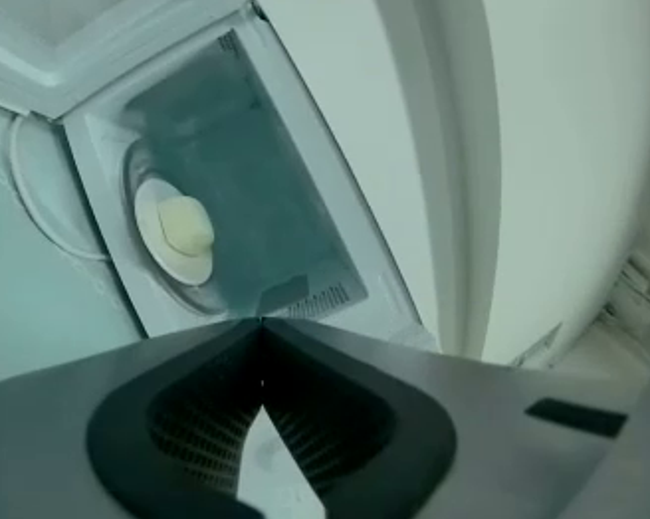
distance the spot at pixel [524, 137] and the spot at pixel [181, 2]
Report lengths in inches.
35.2 in.

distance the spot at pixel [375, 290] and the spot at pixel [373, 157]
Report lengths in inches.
23.9 in.

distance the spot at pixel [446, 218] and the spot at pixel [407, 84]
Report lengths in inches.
20.9 in.

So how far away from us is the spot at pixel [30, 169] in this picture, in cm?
18.0 cm.

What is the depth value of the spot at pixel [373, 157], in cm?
79.7 cm.

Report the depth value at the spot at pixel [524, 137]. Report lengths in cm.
73.7 cm.

